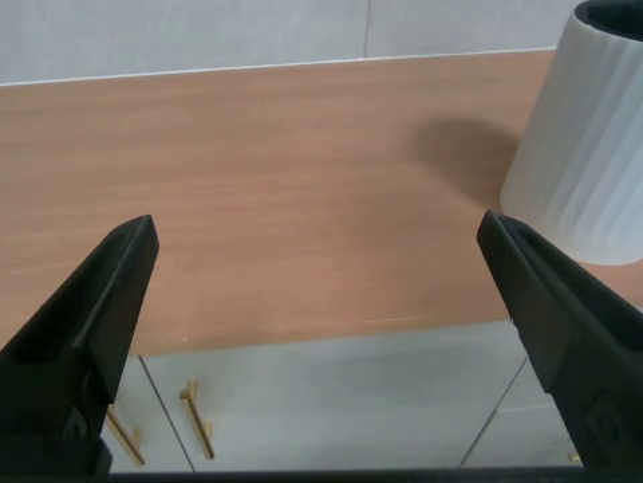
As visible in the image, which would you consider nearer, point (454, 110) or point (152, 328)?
point (152, 328)

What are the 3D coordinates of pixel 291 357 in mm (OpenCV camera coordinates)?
(-28, 105, 390)

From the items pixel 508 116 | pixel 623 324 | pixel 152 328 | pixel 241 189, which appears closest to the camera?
pixel 623 324

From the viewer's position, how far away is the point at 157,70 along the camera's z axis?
30.63 inches

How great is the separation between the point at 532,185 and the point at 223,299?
0.325 m

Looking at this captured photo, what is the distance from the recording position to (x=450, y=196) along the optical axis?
1.706 feet

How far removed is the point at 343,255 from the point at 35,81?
2.278ft

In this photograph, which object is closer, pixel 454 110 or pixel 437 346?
pixel 437 346

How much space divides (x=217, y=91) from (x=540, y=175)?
52.2 cm

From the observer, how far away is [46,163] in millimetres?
551

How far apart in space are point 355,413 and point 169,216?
0.323 metres

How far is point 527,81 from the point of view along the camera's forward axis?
78.0 centimetres

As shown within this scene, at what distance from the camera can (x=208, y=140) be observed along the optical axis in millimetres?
604

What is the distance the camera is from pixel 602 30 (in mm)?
346

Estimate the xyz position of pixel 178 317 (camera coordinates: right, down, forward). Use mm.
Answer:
(-128, 67, 376)

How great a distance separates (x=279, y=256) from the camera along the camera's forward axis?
0.438m

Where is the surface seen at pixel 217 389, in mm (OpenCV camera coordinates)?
(-102, 146, 416)

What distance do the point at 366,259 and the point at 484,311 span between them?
11.8 centimetres

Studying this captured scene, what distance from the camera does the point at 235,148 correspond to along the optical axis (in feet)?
1.936

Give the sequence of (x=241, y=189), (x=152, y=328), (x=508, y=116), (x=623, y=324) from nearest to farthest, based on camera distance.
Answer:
1. (x=623, y=324)
2. (x=152, y=328)
3. (x=241, y=189)
4. (x=508, y=116)

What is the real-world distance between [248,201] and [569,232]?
0.333 m

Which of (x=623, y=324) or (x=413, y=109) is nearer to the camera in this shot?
(x=623, y=324)

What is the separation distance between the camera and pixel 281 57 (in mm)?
807
